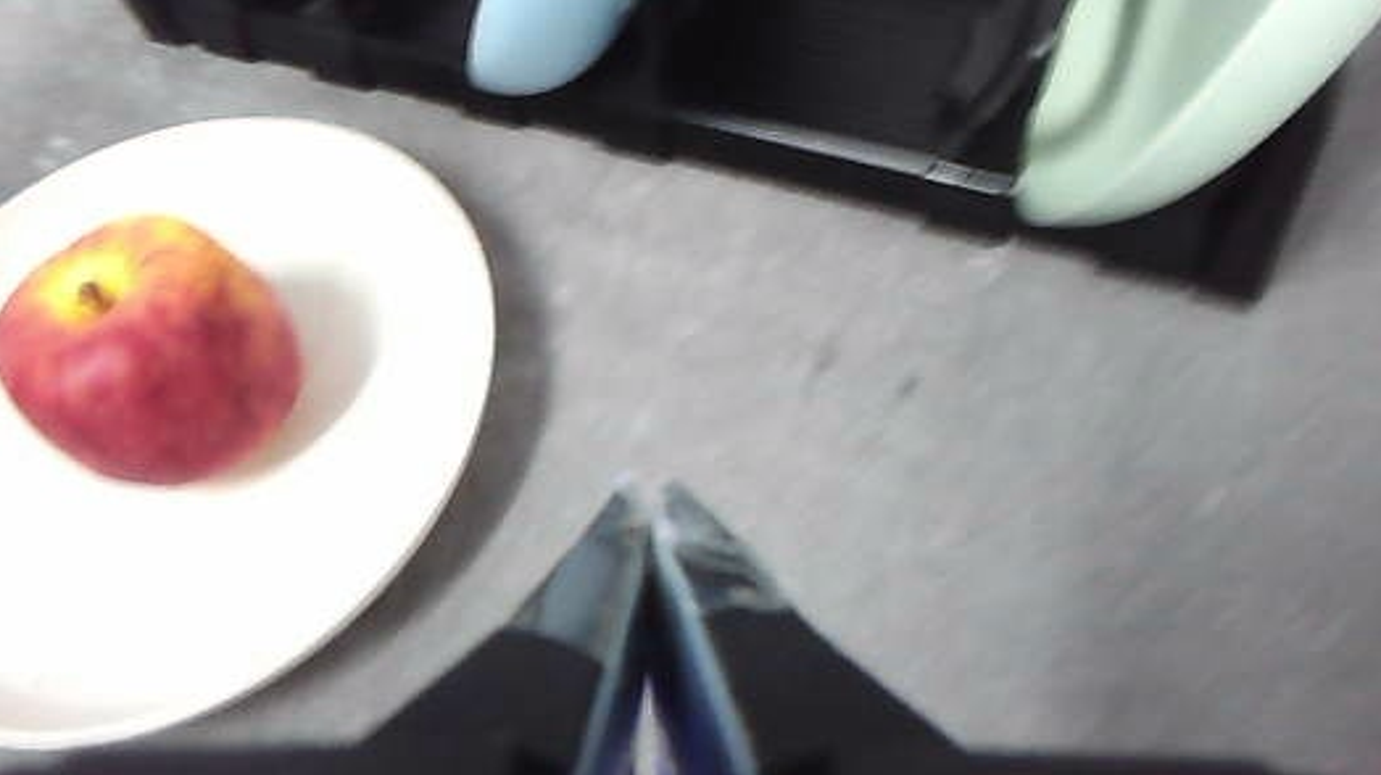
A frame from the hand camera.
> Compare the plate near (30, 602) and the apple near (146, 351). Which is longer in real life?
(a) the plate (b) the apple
(a)
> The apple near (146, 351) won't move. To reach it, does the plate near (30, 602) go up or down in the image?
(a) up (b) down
(a)
